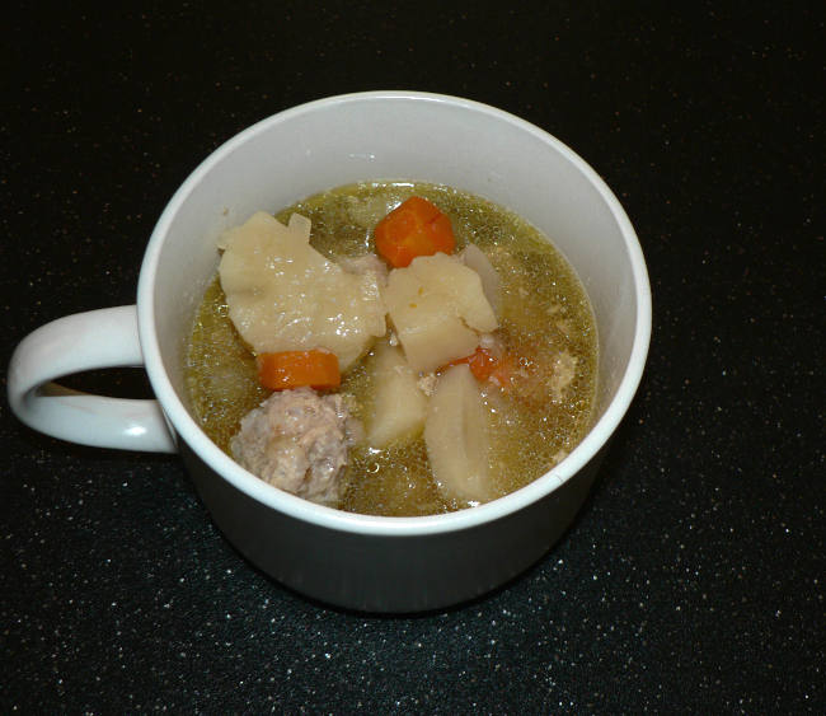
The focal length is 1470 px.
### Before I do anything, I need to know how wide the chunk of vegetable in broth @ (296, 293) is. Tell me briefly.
Somewhere near 2.8 cm.

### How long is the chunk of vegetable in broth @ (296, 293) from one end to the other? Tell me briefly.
Best guess, 4.4 cm.

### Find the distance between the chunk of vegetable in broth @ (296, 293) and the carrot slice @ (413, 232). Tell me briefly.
Estimated: 3.9 cm.

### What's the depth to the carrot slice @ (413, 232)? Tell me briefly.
Around 37.9 cm.

